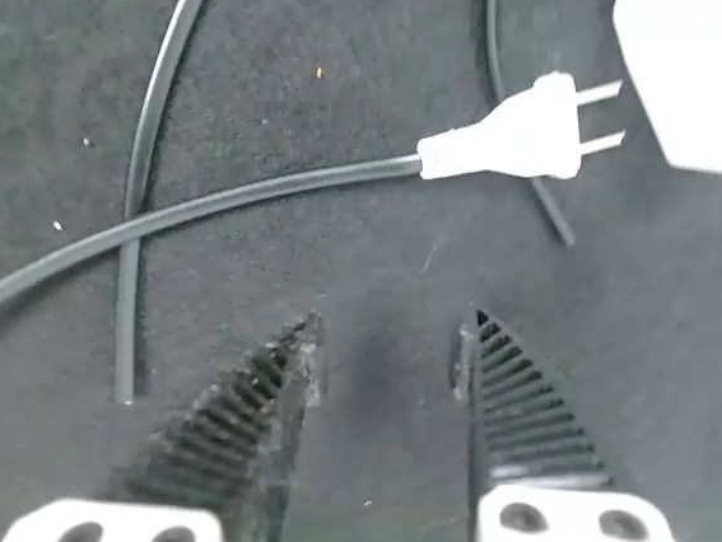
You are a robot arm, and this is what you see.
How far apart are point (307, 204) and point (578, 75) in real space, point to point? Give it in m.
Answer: Estimated: 0.083 m.
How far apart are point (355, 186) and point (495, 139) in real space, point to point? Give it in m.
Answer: Estimated: 0.040 m.
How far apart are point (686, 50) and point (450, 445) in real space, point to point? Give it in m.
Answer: Estimated: 0.135 m.
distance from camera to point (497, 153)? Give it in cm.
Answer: Close to 15.8 cm.
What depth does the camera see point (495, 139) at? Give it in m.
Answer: Looks like 0.156 m.
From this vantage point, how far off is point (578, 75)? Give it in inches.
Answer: The camera is 6.2 in from point (578, 75).
